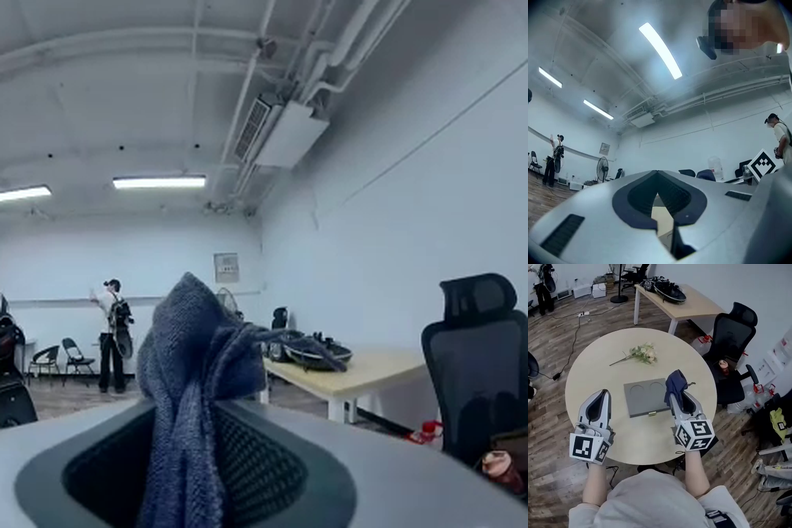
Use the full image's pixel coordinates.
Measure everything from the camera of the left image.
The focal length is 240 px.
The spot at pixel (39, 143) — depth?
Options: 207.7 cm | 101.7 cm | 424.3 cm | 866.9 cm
207.7 cm
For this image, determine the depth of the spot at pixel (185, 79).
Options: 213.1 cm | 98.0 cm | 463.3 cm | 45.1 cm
213.1 cm
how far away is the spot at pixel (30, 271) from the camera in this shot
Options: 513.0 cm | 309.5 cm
309.5 cm
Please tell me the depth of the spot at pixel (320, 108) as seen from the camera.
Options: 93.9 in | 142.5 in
93.9 in
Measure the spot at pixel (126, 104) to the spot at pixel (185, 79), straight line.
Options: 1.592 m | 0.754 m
0.754 m
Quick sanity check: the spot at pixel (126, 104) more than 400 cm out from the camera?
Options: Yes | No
No
